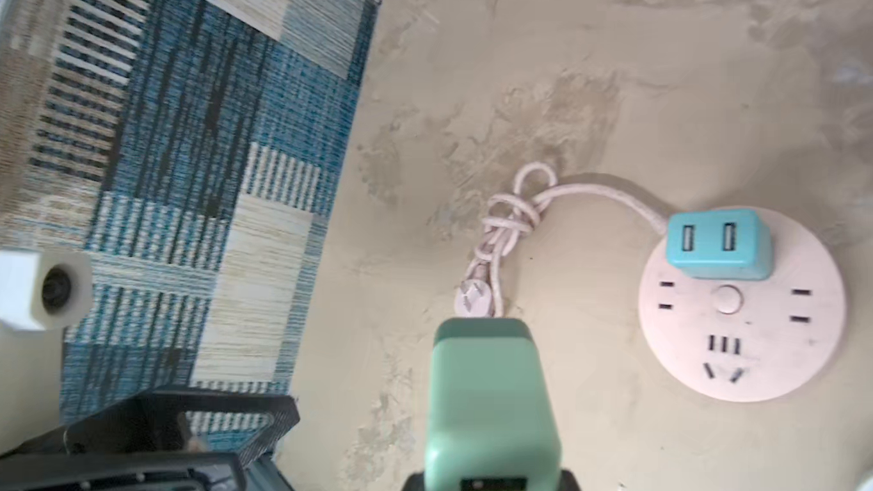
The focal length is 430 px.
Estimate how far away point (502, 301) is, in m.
0.38
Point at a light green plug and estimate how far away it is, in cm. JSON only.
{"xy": [491, 433], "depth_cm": 7.9}
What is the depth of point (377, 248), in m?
0.53
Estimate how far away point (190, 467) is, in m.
0.17
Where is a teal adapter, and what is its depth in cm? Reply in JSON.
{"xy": [718, 244], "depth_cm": 20.3}
